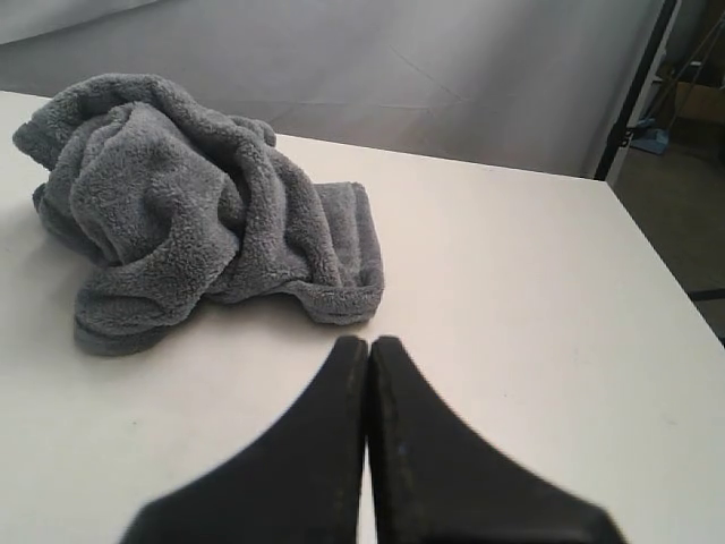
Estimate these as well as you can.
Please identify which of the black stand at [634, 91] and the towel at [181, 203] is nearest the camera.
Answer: the towel
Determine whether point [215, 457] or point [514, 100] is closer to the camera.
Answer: point [215, 457]
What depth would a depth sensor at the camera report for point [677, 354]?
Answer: roughly 44.0 centimeters
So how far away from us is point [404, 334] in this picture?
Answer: roughly 40.9 centimeters
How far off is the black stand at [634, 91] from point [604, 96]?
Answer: roughly 5.2 centimeters
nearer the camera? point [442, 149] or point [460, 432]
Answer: point [460, 432]
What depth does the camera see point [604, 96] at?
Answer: roughly 104.8 centimeters
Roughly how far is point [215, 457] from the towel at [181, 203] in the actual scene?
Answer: roughly 14.9 centimeters
